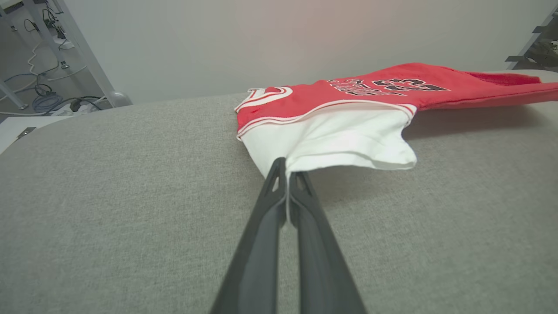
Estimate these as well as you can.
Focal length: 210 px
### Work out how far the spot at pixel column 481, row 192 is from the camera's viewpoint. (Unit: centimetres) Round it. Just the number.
19

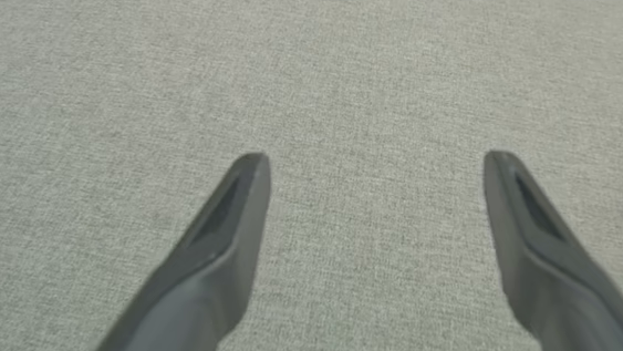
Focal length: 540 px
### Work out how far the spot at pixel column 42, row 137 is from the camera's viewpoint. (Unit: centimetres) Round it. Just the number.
25

